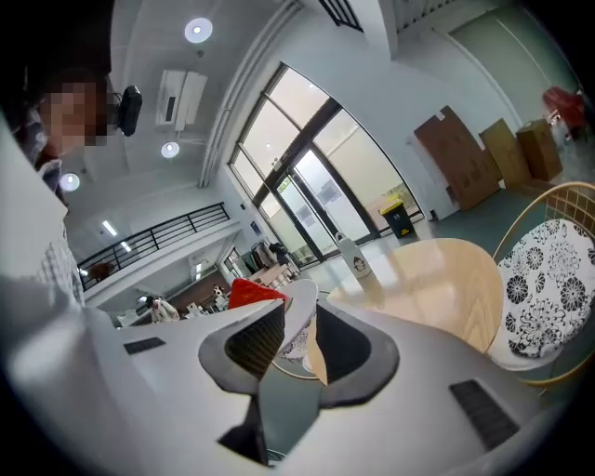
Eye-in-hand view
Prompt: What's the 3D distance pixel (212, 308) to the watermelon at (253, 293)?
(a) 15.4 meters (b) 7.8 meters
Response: b

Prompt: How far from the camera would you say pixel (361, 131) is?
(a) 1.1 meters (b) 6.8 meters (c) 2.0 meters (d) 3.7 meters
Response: c

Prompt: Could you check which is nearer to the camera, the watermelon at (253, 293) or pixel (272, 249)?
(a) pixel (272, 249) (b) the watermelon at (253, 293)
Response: b

